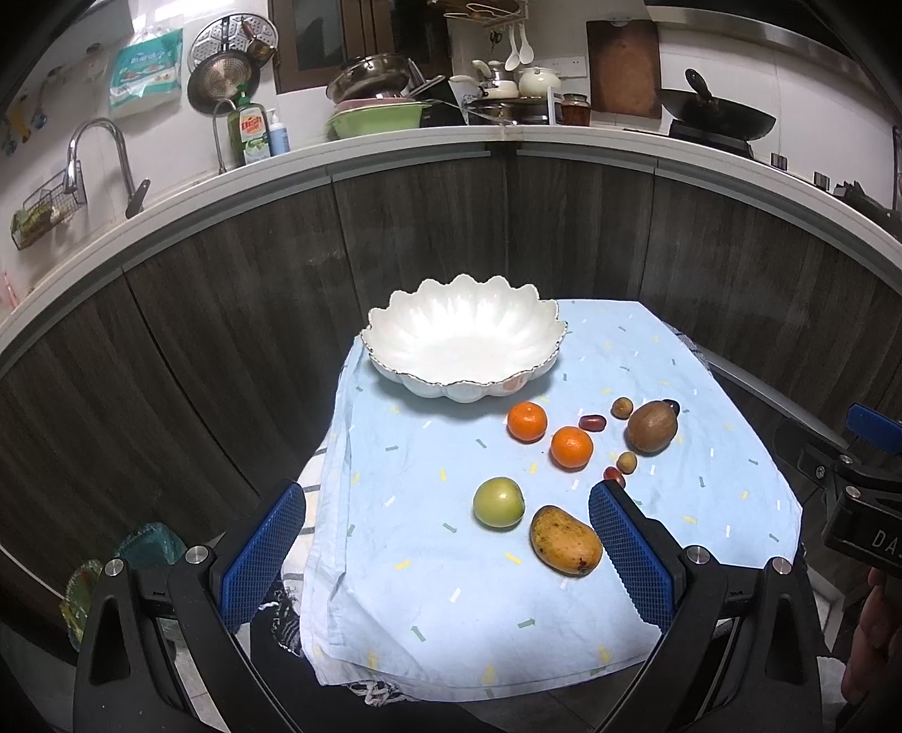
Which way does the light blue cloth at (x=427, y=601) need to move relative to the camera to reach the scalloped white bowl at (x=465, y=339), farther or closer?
Farther.
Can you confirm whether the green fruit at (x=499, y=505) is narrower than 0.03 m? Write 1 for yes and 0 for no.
0
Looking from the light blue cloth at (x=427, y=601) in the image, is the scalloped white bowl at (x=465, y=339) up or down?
Up.
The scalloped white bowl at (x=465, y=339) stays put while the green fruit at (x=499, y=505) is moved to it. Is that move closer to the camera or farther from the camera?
Farther.
